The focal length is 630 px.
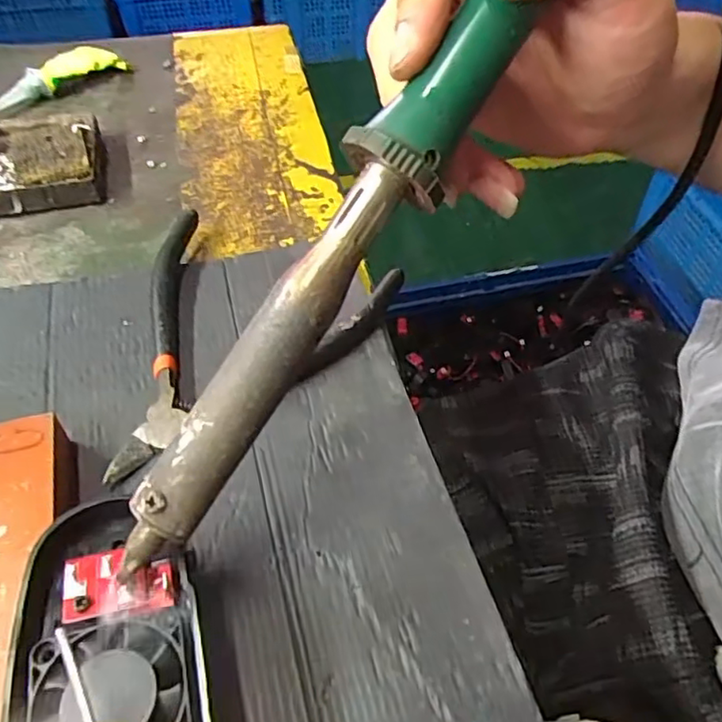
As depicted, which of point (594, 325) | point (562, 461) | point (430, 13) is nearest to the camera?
point (430, 13)

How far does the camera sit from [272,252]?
32.8 centimetres

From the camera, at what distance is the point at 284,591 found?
22.1 cm

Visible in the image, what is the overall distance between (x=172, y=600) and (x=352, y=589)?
61 millimetres

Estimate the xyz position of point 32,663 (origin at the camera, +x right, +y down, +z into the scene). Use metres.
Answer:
(-0.089, 0.082, 0.175)

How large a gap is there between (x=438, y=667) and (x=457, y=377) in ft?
2.486

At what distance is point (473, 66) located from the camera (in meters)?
0.177

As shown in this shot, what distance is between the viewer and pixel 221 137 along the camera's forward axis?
0.401 meters

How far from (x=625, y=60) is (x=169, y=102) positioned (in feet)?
1.062

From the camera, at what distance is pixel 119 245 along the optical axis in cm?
33.9

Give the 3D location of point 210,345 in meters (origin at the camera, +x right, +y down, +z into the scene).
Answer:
(-0.069, -0.007, 0.292)

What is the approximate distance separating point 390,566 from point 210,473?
0.081m

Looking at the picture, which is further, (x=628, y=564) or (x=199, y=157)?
(x=199, y=157)

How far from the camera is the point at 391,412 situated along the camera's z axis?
269 millimetres

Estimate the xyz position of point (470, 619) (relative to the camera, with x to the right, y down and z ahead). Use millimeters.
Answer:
(37, 86, 214)

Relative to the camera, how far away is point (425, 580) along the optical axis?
22.3 centimetres

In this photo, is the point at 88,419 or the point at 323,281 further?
the point at 88,419

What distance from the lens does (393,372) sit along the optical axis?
0.280 metres

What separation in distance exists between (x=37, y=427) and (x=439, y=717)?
0.565ft

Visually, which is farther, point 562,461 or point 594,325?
point 594,325

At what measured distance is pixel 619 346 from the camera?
386mm

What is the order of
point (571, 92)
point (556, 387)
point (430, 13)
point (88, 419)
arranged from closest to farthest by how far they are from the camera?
point (430, 13) → point (571, 92) → point (88, 419) → point (556, 387)

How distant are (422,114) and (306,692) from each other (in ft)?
0.586
